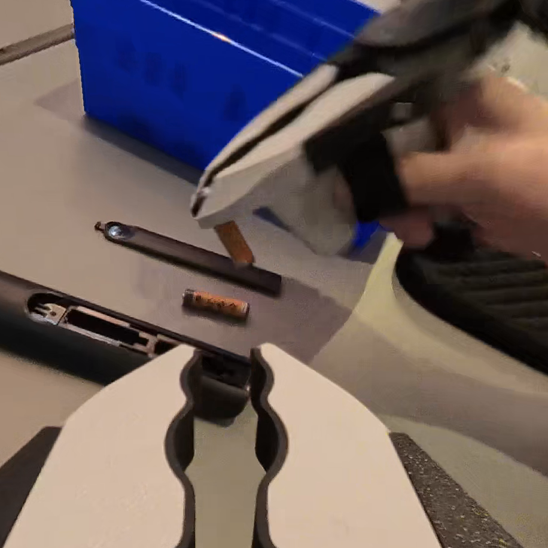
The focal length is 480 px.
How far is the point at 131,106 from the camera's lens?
417 millimetres

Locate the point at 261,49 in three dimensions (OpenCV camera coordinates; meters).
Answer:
(-0.018, -0.215, 0.554)

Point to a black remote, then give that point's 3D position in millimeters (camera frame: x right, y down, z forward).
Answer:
[29,316], at (-128, 24, 243)

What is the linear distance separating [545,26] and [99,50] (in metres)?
0.301

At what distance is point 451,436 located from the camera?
300 mm

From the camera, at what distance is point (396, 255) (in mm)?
430

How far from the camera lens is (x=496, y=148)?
222 mm

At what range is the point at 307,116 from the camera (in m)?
0.217

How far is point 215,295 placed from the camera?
0.311 metres

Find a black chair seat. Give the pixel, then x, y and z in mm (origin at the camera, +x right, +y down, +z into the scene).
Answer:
(508, 316), at (173, 38, 380)

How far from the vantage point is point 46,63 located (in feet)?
1.575

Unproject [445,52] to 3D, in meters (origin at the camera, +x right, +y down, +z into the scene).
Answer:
(0.059, -0.073, 0.198)

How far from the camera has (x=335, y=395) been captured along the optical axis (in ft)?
0.342

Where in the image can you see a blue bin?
(203,48)
